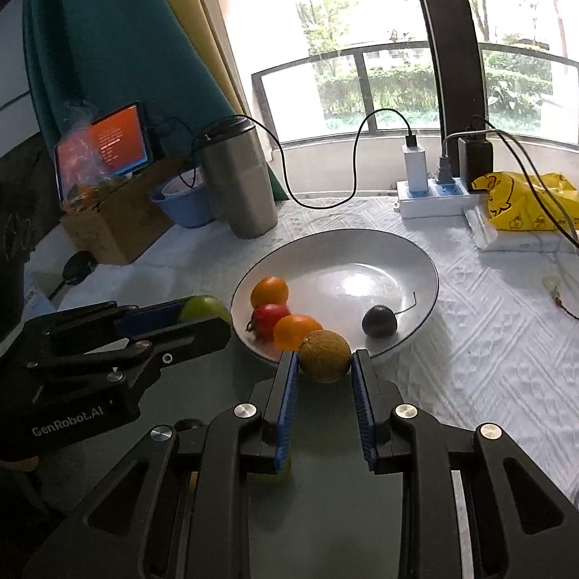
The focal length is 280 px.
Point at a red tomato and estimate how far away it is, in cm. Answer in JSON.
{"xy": [265, 316], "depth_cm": 21.2}
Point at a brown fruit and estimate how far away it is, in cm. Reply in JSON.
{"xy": [326, 355], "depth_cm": 11.6}
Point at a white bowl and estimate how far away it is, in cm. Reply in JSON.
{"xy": [341, 272], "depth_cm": 28.5}
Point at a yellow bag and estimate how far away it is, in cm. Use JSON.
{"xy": [513, 208], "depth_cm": 22.5}
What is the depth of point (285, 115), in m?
1.757
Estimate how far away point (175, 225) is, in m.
0.516
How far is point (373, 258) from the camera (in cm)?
28.2
